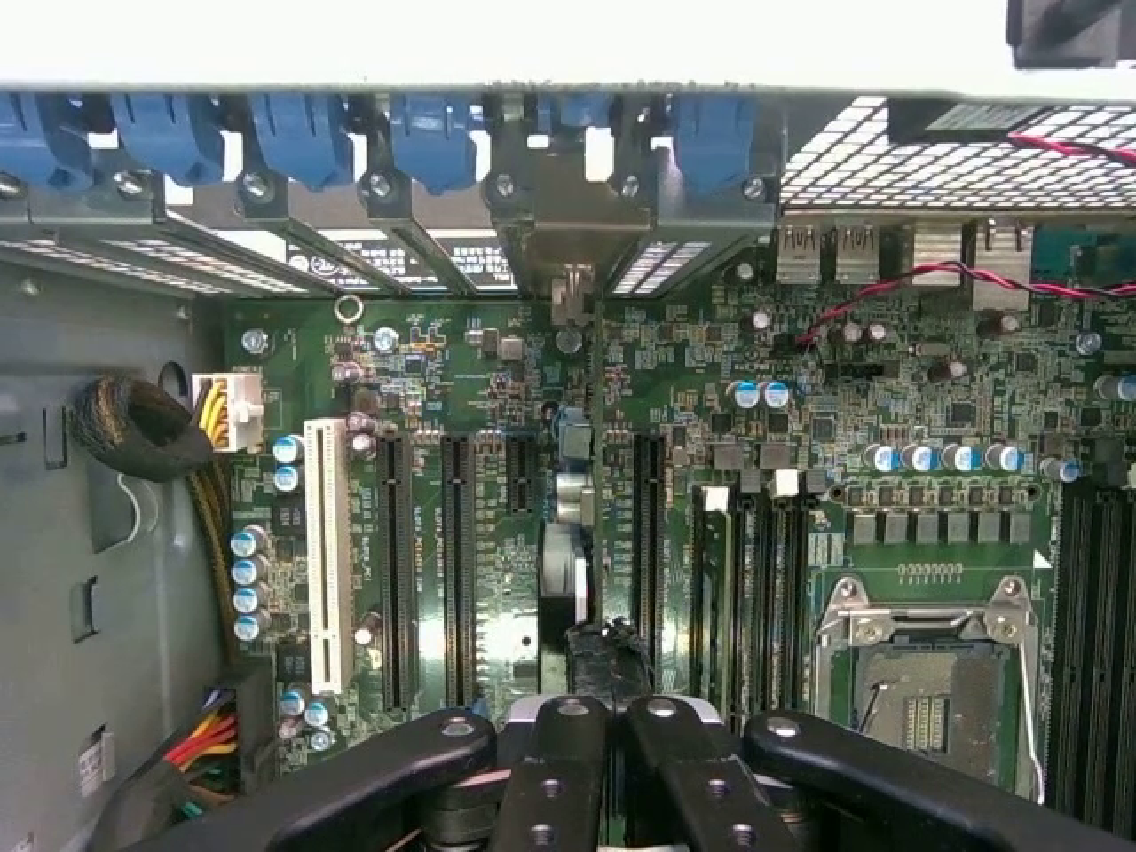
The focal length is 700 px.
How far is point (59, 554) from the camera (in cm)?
15.9
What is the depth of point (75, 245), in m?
0.130
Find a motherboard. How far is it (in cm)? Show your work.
Position in the image: (813, 519)
Endpoints: (235, 500), (1062, 530)
Size in pixels = sqrt((1062 - 235)**2 + (530 - 500)**2) = 828 px
Actual size ~ 27.3 cm
Distance = focal length * actual size / size in pixels = 700 * 27.3 / 828 = 23.1 cm
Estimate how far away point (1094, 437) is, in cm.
22.9
